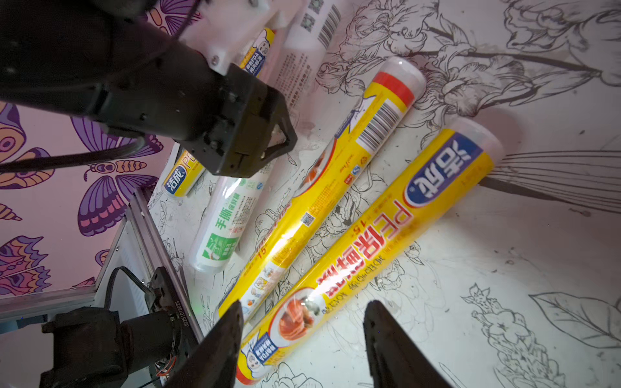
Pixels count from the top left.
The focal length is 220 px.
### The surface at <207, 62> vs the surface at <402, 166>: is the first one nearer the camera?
yep

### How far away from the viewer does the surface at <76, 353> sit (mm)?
243 millimetres

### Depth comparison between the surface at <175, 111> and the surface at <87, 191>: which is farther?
the surface at <87, 191>

